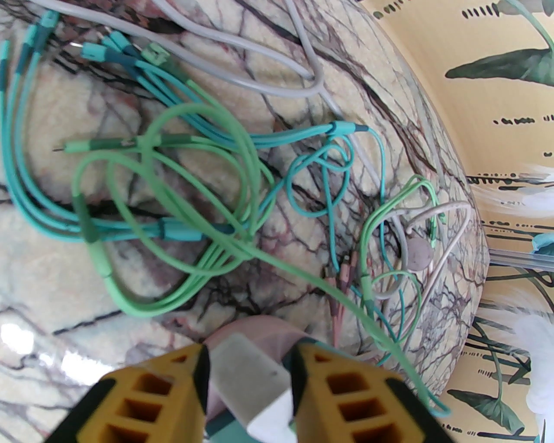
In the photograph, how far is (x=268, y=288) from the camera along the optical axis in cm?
19.2

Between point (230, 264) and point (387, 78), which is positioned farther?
point (387, 78)

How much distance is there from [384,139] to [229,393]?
0.252 meters

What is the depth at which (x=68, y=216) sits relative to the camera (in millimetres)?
123

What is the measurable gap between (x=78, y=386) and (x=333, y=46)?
0.320 meters

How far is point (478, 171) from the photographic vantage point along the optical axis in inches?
16.37

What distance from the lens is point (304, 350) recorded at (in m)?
0.081

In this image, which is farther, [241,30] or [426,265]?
[426,265]

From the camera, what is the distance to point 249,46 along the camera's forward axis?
0.165 metres

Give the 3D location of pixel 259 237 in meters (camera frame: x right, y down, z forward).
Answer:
(0.005, 0.015, 0.185)

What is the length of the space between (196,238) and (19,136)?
114 mm

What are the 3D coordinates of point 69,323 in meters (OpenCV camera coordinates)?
(-0.101, 0.061, 0.126)

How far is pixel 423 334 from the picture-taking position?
0.351 m

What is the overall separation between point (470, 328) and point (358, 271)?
0.691m

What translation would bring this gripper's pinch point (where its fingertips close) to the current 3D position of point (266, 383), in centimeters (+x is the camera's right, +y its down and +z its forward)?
(1.1, 2.3, 0.9)

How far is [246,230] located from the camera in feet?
0.557

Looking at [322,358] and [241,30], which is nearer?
[322,358]

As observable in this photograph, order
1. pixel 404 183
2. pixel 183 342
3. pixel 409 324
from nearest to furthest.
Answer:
pixel 183 342
pixel 404 183
pixel 409 324

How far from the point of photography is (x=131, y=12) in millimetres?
128

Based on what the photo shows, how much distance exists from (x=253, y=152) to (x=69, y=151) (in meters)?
0.102

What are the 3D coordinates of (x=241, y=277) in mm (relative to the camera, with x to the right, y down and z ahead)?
(-7, 40, 180)

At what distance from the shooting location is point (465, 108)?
1.034 feet

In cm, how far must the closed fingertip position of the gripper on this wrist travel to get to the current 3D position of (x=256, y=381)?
2.7

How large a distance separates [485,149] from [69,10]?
1.856 feet

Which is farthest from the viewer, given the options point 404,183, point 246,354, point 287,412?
point 404,183

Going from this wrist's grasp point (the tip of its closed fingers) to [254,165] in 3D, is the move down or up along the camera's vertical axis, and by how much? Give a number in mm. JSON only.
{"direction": "up", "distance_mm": 73}

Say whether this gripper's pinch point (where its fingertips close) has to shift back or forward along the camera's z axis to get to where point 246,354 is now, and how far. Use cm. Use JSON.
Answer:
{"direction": "forward", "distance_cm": 2.6}
